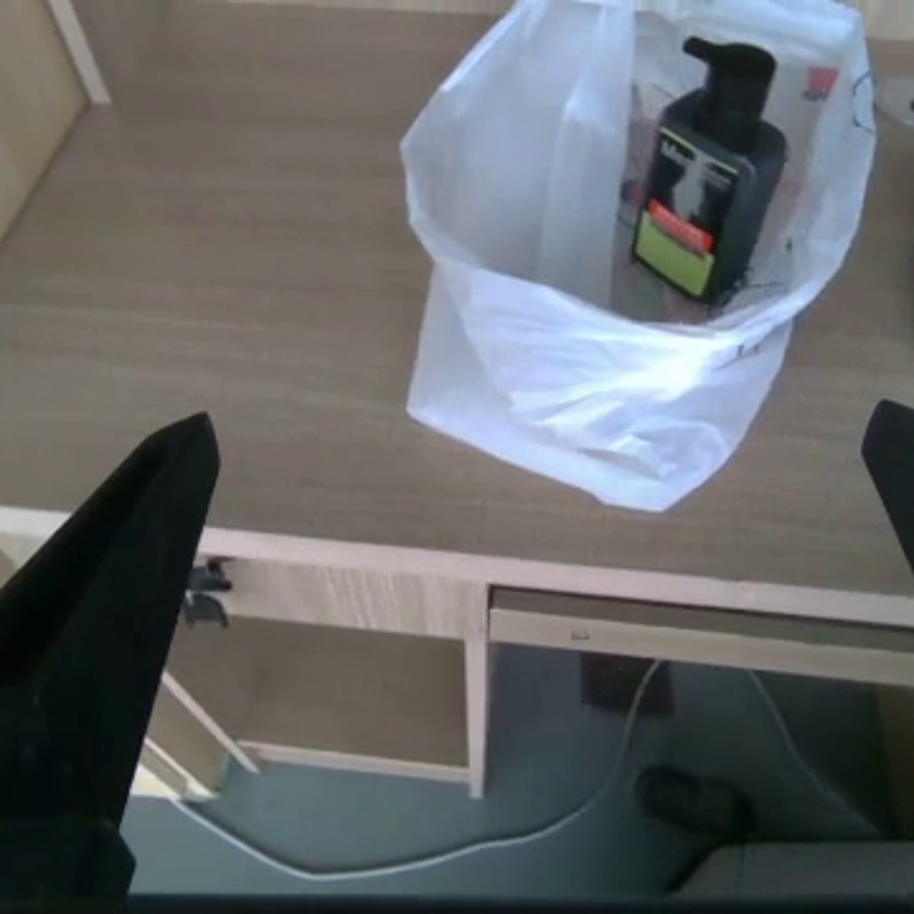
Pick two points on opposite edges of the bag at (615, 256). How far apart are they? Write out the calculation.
True size ≈ 18.7 cm
Edge pixels: (427, 256), (846, 256)
Apparent size = 846 - 427 = 419 px
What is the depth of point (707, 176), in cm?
40.9
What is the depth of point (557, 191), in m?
0.484
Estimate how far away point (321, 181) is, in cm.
53.0
